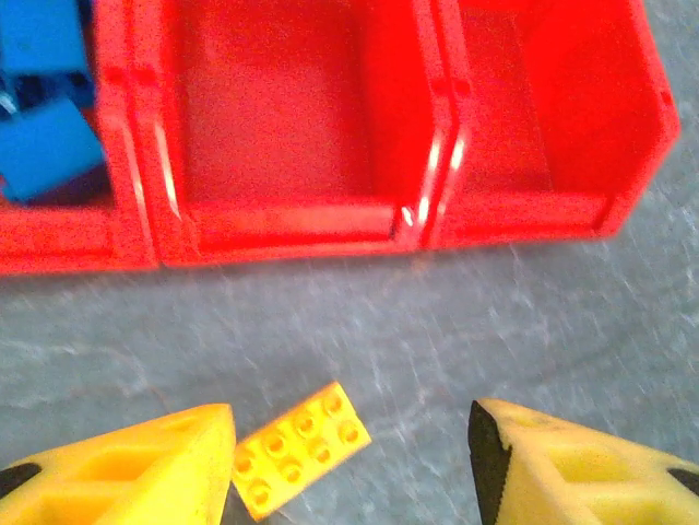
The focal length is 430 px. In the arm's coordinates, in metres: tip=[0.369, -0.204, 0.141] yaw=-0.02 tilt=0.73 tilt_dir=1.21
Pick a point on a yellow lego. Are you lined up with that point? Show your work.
Yellow lego: at (300, 447)
Where the gripper would land if lowered straight down: (278, 391)
Error right in the image: about 0.009 m
Error up in the image: about -0.025 m
Image right, in the arm's axes = (cos(yaw), sin(yaw)) = (cos(-0.02), sin(-0.02)) = (1.000, -0.020)
Image up, in the arm's axes = (-sin(yaw), cos(yaw)) = (0.020, 1.000)
Move = error right * image right + error up * image up = 0.009 * (1.000, -0.020) + (-0.025) * (0.020, 1.000) = (0.008, -0.025) m
Target = tip + move = (0.369, -0.204) + (0.008, -0.025) = (0.377, -0.229) m
Length of the move = sqrt(0.008^2 + (-0.025)^2) = 0.026 m
Lined up (within 0.02 m)? 0.026 >= 0.02, so no
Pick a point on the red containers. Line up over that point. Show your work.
Red containers: at (284, 223)
Where the gripper would land if lowered straight down: (278, 391)
Error right in the image: about -0.004 m
Error up in the image: about 0.073 m
Image right, in the arm's axes = (cos(yaw), sin(yaw)) = (cos(-0.02), sin(-0.02)) = (1.000, -0.020)
Image up, in the arm's axes = (-sin(yaw), cos(yaw)) = (0.020, 1.000)
Move = error right * image right + error up * image up = -0.004 * (1.000, -0.020) + 0.073 * (0.020, 1.000) = (-0.003, 0.073) m
Target = tip + move = (0.369, -0.204) + (-0.003, 0.073) = (0.366, -0.131) m
Length of the move = sqrt((-0.003)^2 + 0.073^2) = 0.073 m
Already lined up (within 0.02 m)? 0.073 >= 0.02, so no
